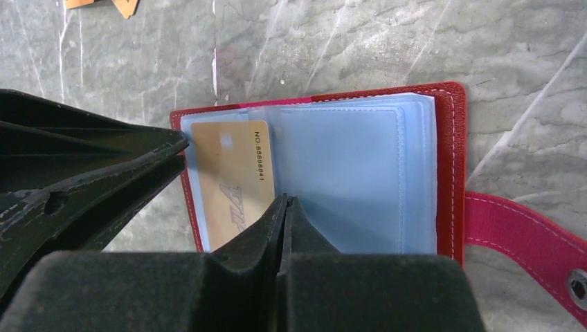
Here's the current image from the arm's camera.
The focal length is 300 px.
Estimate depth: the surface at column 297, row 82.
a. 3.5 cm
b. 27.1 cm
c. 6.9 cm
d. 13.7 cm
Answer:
d
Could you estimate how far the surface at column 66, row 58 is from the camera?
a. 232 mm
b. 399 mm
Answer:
a
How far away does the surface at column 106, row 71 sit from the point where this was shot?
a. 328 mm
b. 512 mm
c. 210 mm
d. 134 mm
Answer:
c
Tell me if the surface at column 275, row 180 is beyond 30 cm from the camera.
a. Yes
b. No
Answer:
b
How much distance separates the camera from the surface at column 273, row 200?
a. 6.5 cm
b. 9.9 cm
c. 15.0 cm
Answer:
c
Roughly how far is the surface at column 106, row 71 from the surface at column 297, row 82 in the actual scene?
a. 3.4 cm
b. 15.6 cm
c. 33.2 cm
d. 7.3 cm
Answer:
b
